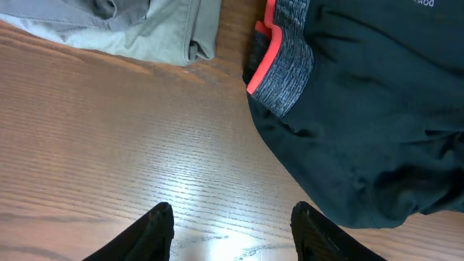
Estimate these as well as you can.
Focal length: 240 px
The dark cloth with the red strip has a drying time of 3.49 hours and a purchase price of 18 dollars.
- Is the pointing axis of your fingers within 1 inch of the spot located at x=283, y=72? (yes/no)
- no
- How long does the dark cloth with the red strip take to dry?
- 3.49 hours
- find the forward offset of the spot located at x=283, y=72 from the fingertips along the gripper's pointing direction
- 6.4 inches
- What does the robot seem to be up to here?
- It seems to be handling or folding pieces of cloth on a table.
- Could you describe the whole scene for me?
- A brown wood-grain surface fills most of the view, with a glare of light near the bottom. A crumpled dark cloth with a red strip lies on the right, and paler grey fabric sits at the top left. Two black gripper fingers poke in from the bottom edge.
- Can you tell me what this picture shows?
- It shows pieces of fabric lying on a wooden surface, with two black gripper fingers at the bottom edge.
